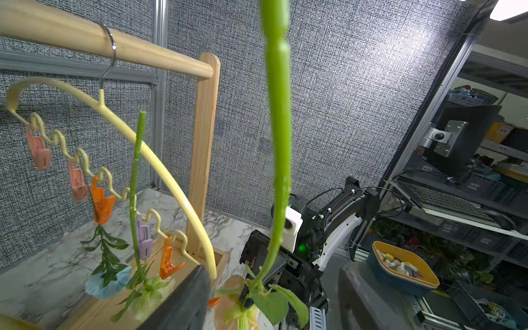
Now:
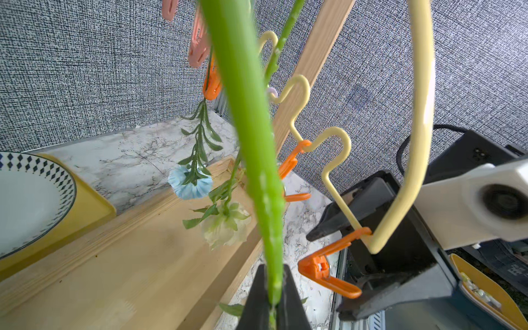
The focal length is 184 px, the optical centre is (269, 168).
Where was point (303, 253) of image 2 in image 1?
hidden
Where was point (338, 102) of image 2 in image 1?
[253, 153]
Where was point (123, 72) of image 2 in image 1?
[41, 192]
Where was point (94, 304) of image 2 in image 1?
out of view
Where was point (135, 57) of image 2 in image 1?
[52, 176]
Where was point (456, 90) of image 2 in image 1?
[324, 127]
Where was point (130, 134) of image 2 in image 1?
[58, 245]
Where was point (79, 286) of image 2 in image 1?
out of view
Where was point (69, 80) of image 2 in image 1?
out of view
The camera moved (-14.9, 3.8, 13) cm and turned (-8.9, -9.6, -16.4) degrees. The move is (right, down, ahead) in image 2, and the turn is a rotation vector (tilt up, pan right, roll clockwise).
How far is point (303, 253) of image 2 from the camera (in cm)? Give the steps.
Same point in image 1: hidden, so can't triangulate
Depth ≈ 50.5 cm
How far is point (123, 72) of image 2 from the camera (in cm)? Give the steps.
Same point in image 1: (41, 192)
Lens distortion: small, but non-square pixels can throw off triangulation
Depth ≈ 46.9 cm
